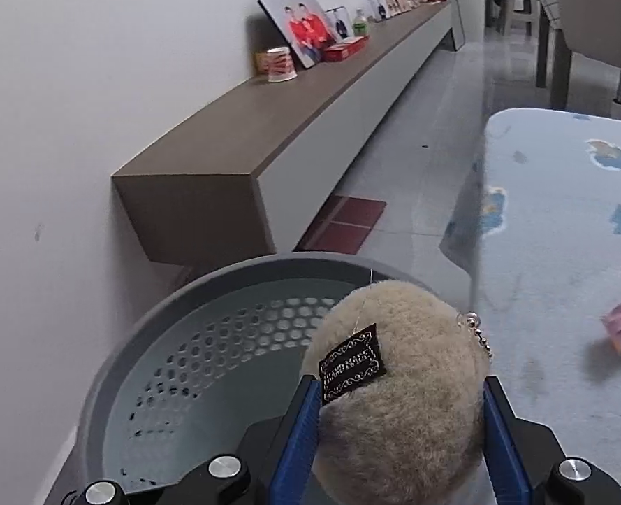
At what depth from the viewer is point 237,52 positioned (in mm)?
1044

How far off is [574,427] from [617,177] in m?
0.334

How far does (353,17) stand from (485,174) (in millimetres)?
1191

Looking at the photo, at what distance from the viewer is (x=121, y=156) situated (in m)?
0.762

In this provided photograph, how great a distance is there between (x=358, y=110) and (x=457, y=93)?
120.6 centimetres

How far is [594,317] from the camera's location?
0.824 feet

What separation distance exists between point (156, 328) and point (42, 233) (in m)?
0.458

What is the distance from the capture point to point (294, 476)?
83mm

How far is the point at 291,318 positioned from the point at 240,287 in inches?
1.97

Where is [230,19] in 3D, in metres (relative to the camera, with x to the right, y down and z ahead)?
(-0.232, -0.591, 0.979)

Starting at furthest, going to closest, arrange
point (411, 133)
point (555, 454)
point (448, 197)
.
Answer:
1. point (411, 133)
2. point (448, 197)
3. point (555, 454)

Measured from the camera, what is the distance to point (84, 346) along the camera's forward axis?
0.708 m

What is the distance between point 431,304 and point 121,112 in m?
0.795

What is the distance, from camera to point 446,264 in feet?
3.198

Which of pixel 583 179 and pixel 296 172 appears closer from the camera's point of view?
pixel 583 179

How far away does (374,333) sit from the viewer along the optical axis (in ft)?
0.374

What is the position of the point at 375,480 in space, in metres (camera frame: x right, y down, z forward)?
(0.014, 0.057, 0.096)

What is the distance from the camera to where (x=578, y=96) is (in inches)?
76.89

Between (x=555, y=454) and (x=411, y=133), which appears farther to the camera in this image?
(x=411, y=133)

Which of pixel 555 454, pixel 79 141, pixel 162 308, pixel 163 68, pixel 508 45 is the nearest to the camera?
pixel 555 454

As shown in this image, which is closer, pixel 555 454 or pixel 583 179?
pixel 555 454

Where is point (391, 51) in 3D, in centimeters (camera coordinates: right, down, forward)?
(23.4, -65.0, 125.9)

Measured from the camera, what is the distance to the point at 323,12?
124.1cm
